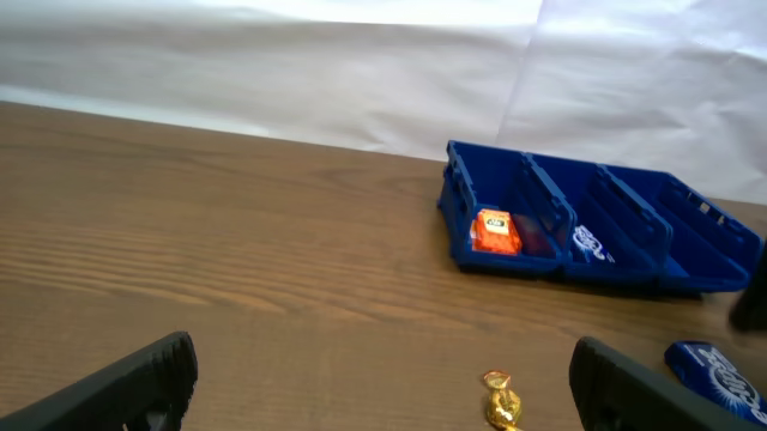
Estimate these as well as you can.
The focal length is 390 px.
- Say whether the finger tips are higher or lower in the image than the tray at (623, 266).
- Lower
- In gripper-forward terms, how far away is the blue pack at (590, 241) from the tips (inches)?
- About 12.0 inches
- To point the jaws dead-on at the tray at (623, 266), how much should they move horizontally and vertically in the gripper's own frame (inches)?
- Right by 10.5 inches and down by 6.5 inches
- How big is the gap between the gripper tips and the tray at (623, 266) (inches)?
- About 17.0 inches
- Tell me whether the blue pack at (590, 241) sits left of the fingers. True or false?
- False
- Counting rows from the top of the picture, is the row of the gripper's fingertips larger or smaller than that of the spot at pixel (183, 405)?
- Smaller
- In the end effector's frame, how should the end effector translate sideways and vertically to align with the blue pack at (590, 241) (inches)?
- Right by 8.9 inches and down by 5.4 inches
